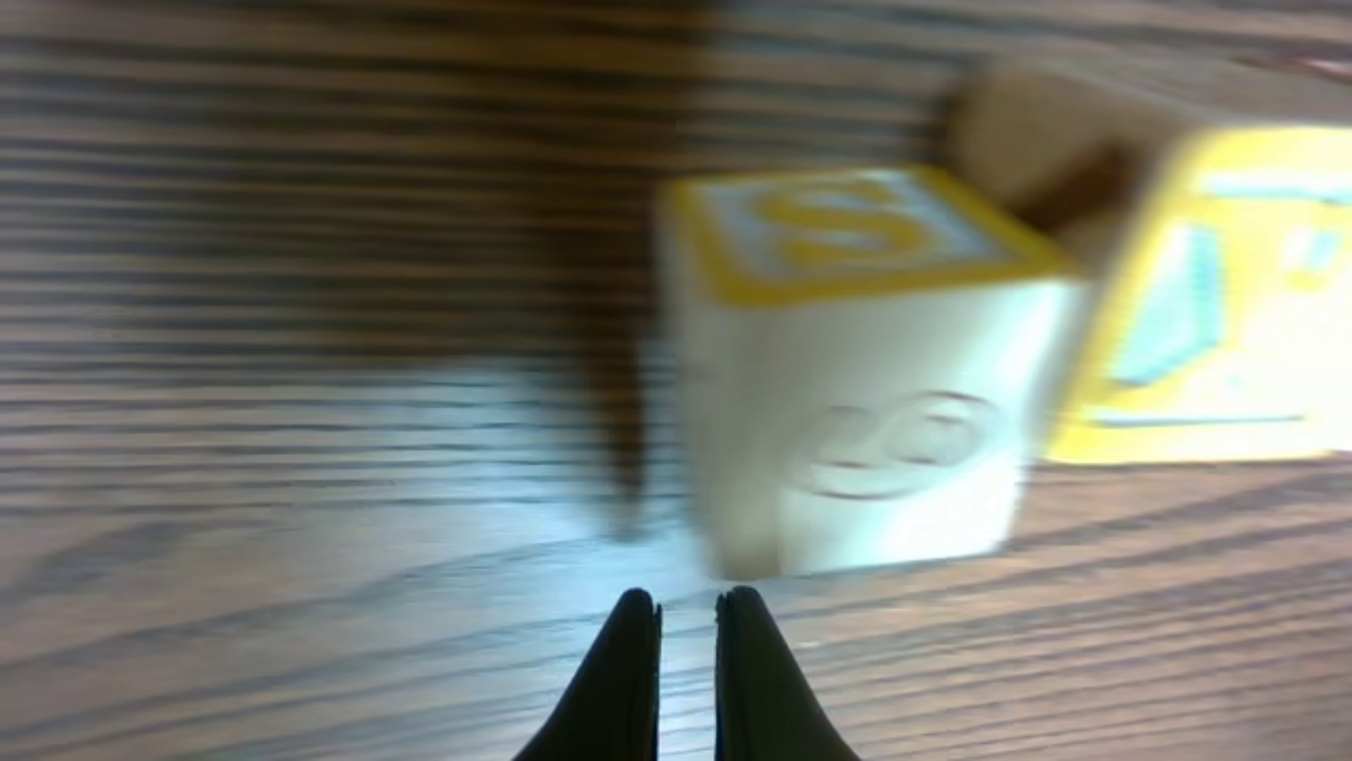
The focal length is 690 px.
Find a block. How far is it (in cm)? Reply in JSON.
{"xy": [871, 303], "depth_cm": 5.2}
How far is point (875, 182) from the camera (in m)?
0.071
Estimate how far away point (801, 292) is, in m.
0.052
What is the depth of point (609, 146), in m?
0.071
